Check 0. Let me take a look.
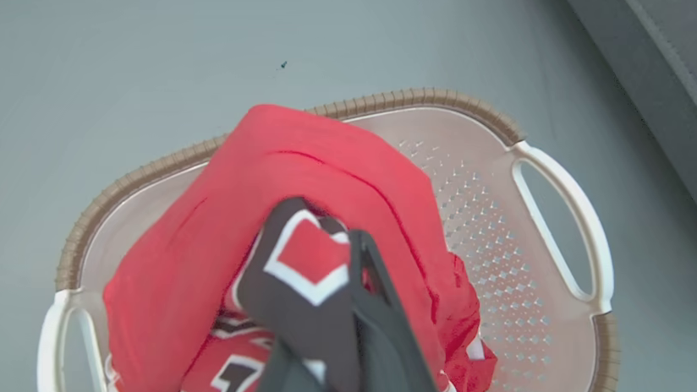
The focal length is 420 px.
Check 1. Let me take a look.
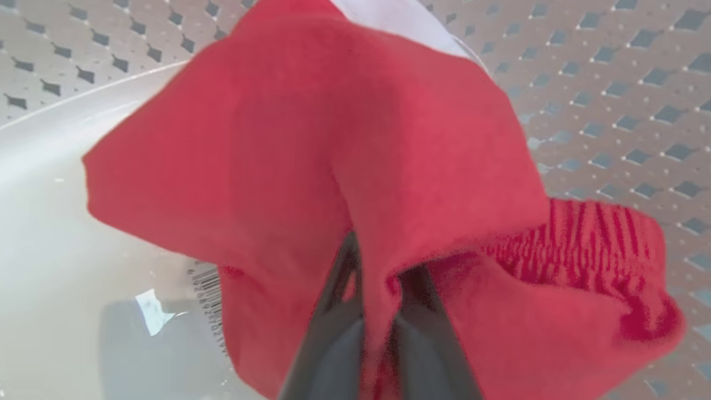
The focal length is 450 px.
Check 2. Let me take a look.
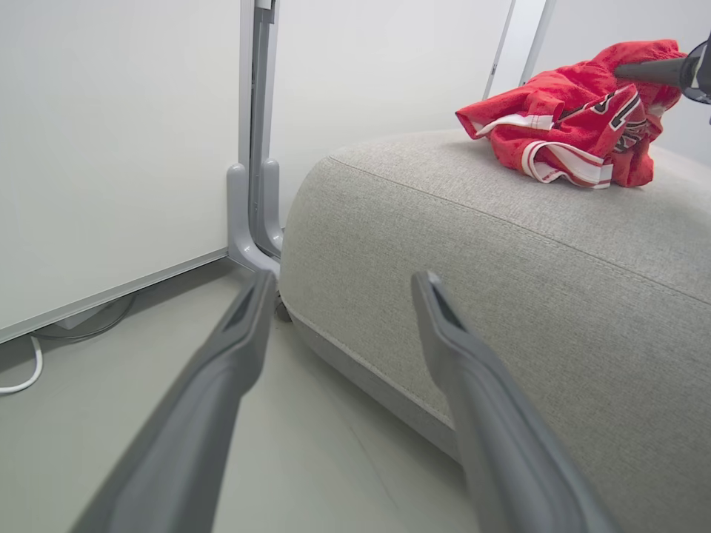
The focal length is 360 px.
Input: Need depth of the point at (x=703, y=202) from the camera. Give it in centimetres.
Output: 36.3 cm
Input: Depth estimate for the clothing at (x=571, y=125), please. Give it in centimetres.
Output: 33.3 cm
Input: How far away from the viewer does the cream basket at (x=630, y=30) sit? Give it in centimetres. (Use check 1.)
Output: 12.9 cm
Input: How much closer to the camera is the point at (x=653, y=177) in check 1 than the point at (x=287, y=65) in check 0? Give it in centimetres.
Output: 30.9 cm
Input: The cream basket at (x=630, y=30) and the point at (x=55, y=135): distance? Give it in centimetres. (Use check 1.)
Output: 20.5 cm
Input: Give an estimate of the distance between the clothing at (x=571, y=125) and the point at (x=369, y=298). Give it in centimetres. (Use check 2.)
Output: 25.9 cm
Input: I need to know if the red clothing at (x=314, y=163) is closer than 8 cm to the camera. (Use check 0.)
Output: nope
